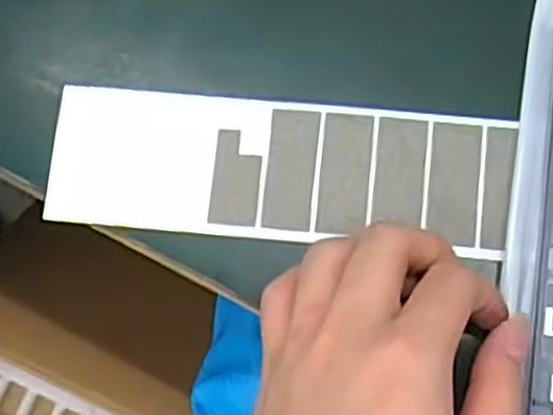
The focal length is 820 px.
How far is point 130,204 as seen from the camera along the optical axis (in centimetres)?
33.3

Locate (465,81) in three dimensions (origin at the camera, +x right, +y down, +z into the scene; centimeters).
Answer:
(7.7, -5.2, 33.2)

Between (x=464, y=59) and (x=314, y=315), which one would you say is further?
(x=464, y=59)

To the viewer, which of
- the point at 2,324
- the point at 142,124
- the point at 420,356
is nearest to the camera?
the point at 420,356

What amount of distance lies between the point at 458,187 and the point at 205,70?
0.116 m

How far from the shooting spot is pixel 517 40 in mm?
331

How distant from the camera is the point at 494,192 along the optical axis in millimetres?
321

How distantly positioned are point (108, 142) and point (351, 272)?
12.4cm

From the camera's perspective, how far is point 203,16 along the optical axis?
35.1 cm

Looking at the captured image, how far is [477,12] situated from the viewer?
337mm

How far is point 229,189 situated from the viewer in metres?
0.332

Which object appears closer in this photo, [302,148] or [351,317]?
[351,317]

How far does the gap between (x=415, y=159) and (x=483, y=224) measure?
0.123 ft

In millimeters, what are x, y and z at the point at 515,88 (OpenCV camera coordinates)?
(97, -48, 327)

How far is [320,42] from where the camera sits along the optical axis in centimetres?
34.2

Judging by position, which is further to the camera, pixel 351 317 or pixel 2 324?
pixel 2 324

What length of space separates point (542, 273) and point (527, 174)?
40 mm

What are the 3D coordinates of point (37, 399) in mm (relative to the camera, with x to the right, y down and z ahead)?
(-262, 211, 900)

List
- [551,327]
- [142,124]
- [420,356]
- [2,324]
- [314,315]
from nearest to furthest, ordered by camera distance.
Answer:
[420,356] → [314,315] → [551,327] → [142,124] → [2,324]

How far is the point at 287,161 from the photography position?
33.1 centimetres

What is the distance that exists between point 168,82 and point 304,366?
0.143m

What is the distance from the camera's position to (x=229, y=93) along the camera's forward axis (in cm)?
34.0

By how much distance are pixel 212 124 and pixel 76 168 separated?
0.192ft
